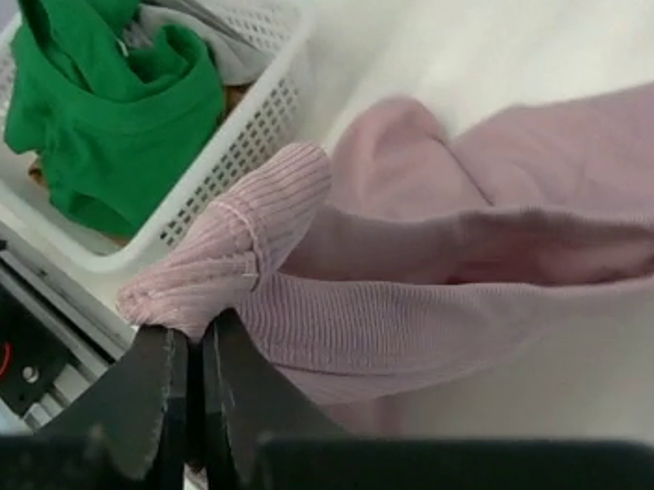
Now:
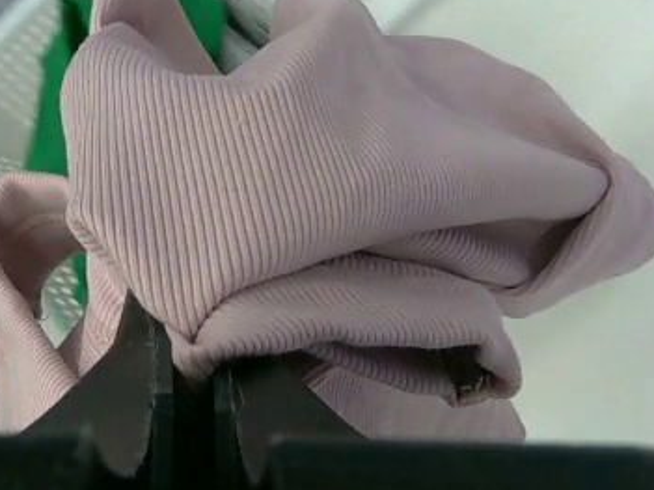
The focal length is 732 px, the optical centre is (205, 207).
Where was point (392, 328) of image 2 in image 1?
moved
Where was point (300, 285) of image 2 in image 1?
moved
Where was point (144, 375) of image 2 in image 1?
on the gripper
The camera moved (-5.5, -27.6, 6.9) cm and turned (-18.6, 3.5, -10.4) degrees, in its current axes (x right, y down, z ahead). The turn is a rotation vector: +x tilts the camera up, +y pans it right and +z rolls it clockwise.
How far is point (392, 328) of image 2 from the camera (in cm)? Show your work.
In image 1: it moved, so can't triangulate
Depth ≈ 11.3 cm
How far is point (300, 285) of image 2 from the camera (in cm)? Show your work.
In image 1: it moved, so can't triangulate
Depth ≈ 11.3 cm
